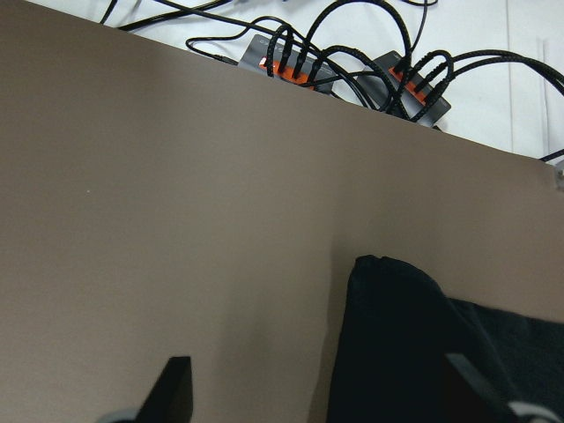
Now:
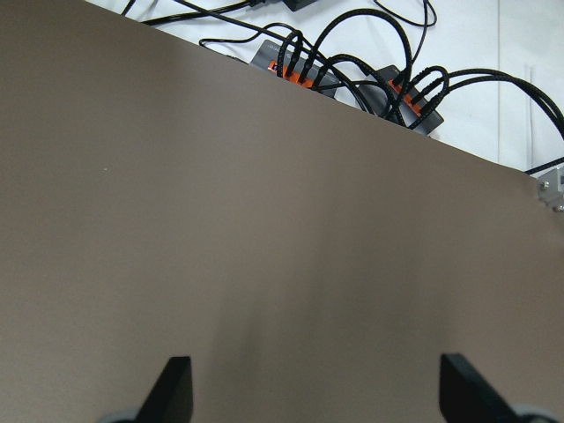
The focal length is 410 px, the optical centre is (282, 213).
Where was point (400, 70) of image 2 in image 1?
[401, 55]
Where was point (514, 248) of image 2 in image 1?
[532, 244]
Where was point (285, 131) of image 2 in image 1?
[278, 135]
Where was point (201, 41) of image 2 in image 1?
[188, 42]
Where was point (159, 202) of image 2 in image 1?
[146, 222]
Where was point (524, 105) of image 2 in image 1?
[538, 84]
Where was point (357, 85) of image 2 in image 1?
[355, 76]
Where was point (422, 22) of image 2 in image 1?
[422, 1]
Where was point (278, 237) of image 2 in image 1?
[276, 251]
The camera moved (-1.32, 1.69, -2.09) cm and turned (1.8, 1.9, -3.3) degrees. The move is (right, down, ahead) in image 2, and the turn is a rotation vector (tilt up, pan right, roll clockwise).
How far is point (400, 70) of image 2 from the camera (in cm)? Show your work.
Same point in image 1: (401, 55)
Lens distortion: small
Without the rotation = (401, 55) rotated by (-1.8, -1.9, 3.3) degrees = (393, 78)
Parallax in y = 78 − 70 = 8 px, too small to triangulate
Depth ≈ 51.6 cm
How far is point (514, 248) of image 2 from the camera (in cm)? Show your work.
Same point in image 1: (532, 244)
Lens distortion: small
Without the rotation = (532, 244) rotated by (-1.8, -1.9, 3.3) degrees = (512, 270)
Parallax in y = 270 − 248 = 22 px
Pixels from centre = 270 − 213 = 57 px
Depth = (focal length × move down − pixels from centre × move ahead) ÷ parallax = (410 × 1.69 − 57 × (-2.09)) ÷ 22 = (692.9 − (-119.13)) ÷ 22 = 812.03 ÷ 22 = 36.9 cm
